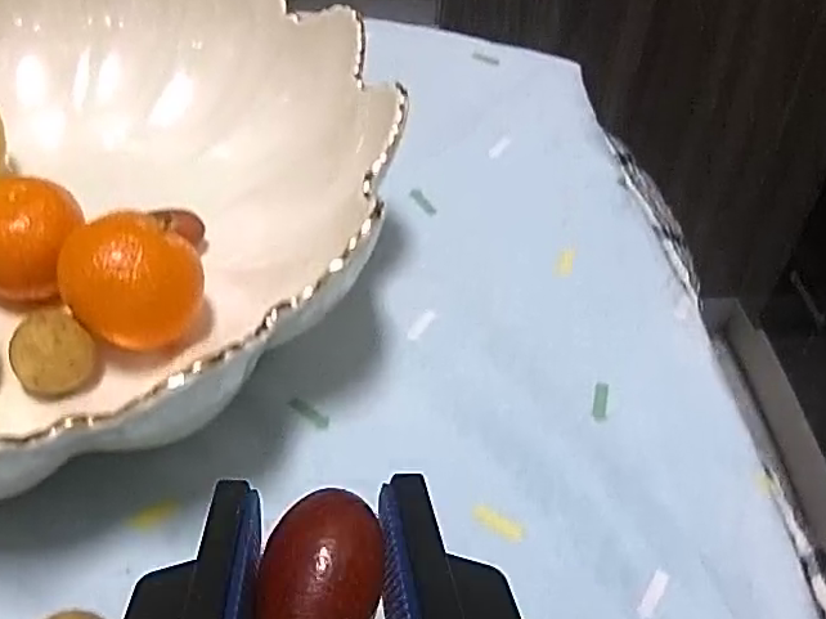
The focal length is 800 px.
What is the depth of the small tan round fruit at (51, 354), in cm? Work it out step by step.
Actual span ≈ 2.7 cm
Endpoints: (21, 322), (80, 386)
Span in the image = √((80 - 21)² + (386 - 322)²) = 87 px
Distance from the camera = focal length · actual span / span in the image = 800 · 2.7 / 87 = 24.8 cm
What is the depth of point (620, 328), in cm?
25.9
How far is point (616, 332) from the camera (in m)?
0.26
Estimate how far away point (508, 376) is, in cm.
24.9
